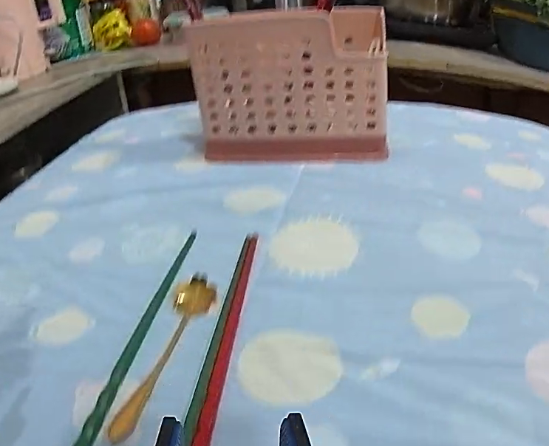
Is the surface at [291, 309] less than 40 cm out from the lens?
Yes.
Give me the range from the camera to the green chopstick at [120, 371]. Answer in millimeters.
227 mm.
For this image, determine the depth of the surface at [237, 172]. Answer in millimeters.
432 mm.
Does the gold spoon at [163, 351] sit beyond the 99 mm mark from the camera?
Yes.
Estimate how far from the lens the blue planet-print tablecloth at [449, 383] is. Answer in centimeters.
20.7 cm.
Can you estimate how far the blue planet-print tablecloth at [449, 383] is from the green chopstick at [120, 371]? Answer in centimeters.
17.3 cm.
